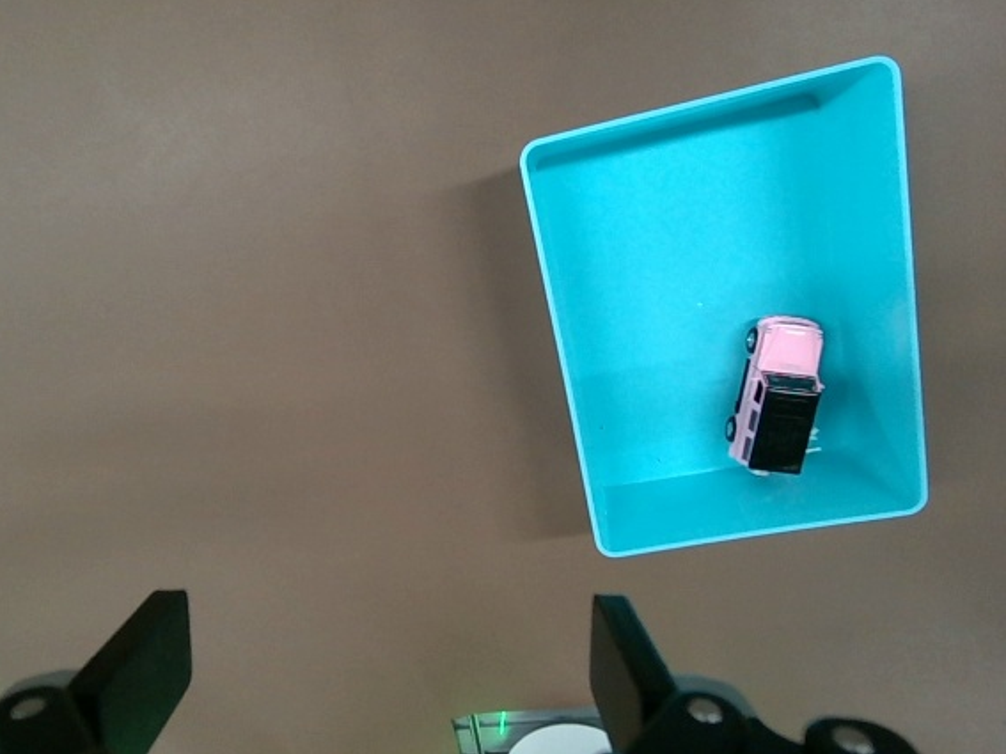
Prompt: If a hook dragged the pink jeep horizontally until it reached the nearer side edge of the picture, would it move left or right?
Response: right

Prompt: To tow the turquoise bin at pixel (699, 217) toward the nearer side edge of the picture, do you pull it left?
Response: no

